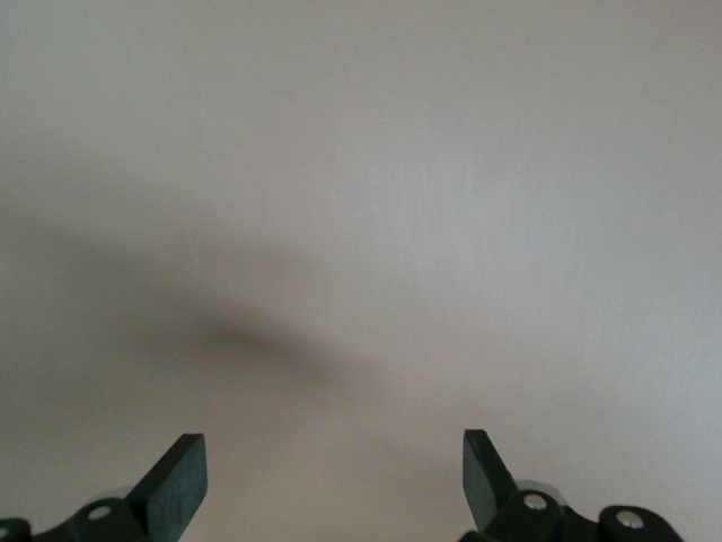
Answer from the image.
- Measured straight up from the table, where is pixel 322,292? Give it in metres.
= 0.000
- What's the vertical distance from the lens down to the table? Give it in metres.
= 0.273
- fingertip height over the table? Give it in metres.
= 0.120
